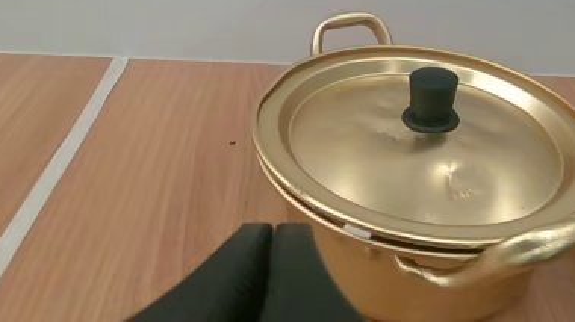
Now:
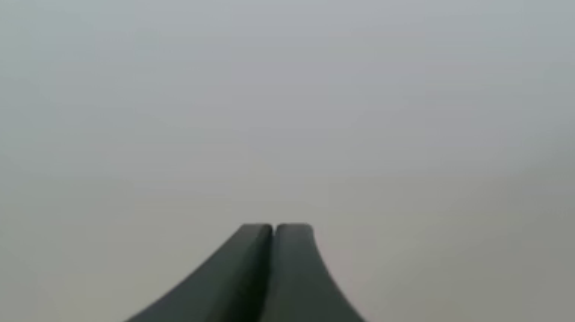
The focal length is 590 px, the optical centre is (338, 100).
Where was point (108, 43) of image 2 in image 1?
out of view
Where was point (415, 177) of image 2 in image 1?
out of view
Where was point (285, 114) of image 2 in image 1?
out of view
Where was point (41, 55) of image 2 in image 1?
out of view
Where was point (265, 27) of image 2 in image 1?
out of view
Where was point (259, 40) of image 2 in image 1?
out of view
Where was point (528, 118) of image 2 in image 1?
out of view
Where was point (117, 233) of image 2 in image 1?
out of view
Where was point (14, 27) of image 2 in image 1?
out of view
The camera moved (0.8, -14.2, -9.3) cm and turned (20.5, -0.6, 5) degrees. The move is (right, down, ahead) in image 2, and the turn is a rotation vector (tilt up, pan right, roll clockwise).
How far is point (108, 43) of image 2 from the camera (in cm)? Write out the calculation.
Same point in image 1: out of view, so can't triangulate
Estimated depth: about 49.5 cm
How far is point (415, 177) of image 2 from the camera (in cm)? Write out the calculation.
Same point in image 1: out of view, so can't triangulate
Estimated depth: about 53.1 cm
